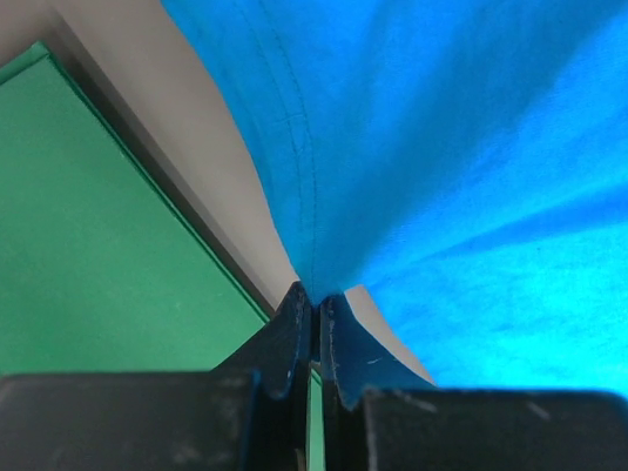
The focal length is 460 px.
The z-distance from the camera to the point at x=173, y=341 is 23.6 centimeters.
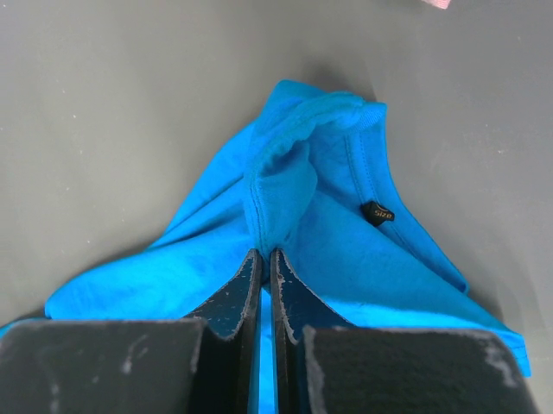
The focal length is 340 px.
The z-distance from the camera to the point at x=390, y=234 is 20.5 centimeters.
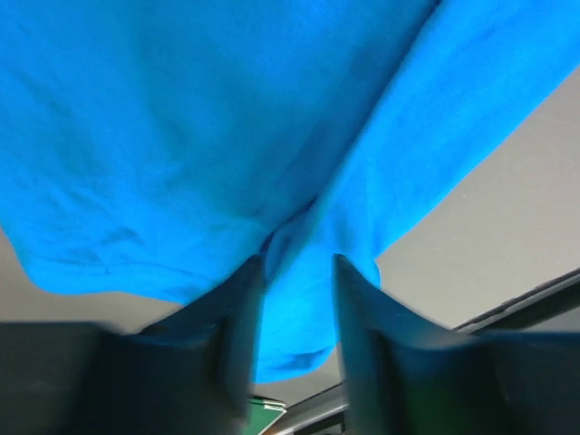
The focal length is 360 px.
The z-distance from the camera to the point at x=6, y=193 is 13.7 centimeters.
